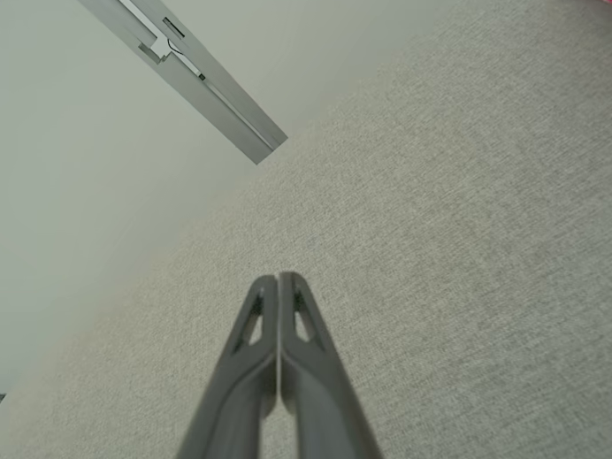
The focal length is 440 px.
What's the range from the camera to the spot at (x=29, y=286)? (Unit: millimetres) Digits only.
865
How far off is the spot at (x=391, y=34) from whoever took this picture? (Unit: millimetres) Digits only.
662
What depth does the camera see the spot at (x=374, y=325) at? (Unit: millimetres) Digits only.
209
